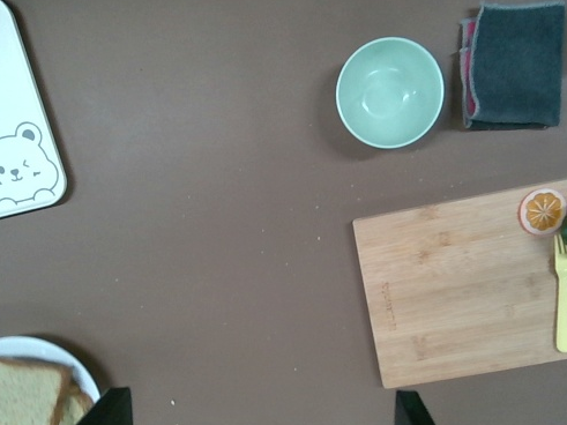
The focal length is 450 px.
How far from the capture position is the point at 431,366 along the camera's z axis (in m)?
0.58

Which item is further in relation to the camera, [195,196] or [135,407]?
[135,407]

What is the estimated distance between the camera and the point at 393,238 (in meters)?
0.56

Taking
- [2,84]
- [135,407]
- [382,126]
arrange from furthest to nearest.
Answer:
[135,407]
[2,84]
[382,126]

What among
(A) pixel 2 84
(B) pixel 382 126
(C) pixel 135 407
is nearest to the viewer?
(B) pixel 382 126

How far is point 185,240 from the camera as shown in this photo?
0.60 meters

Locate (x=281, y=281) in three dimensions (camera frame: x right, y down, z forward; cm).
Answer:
(-0.3, 9.3, 59.8)

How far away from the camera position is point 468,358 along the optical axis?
57.7 centimetres

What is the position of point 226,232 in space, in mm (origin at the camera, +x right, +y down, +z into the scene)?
(-75, 27, 596)

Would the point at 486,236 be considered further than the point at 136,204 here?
No

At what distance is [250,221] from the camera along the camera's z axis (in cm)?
59.0

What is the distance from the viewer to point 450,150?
1.822ft

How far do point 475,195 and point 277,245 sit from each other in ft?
0.85

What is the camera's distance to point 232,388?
24.65 inches

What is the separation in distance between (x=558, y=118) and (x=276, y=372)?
484mm

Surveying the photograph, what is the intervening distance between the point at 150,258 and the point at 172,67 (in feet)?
0.82

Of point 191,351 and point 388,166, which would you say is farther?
point 191,351

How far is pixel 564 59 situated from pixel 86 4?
58.6cm

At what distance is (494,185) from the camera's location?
55.5 cm

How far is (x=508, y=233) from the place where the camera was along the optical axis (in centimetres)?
54.8

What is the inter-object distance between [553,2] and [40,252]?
718 millimetres

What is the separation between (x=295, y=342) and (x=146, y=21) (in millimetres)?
456

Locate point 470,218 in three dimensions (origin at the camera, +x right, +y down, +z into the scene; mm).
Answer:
(234, 8, 551)
